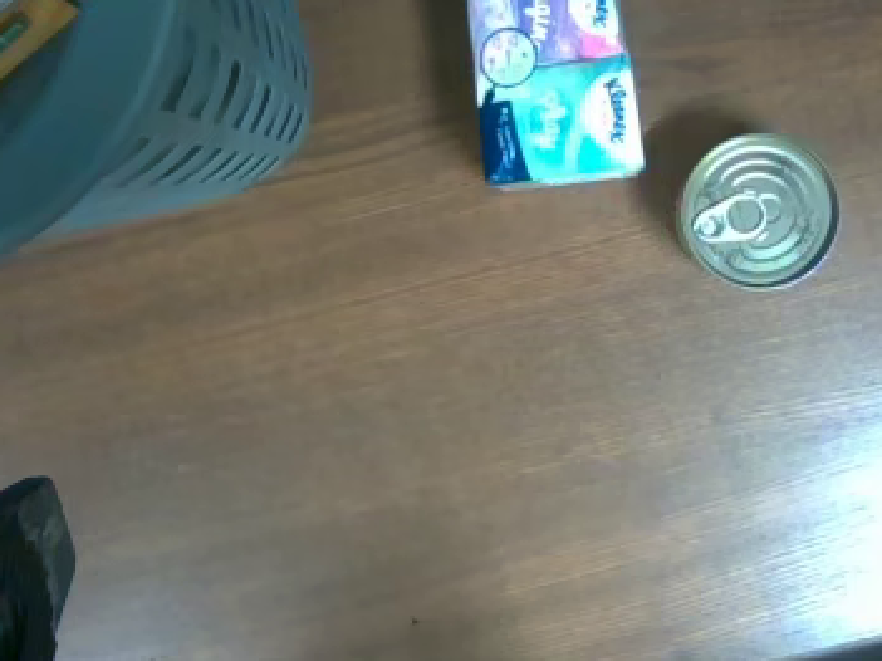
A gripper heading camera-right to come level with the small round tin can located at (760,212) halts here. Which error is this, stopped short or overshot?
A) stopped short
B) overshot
A
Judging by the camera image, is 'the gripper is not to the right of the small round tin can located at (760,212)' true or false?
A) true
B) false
A
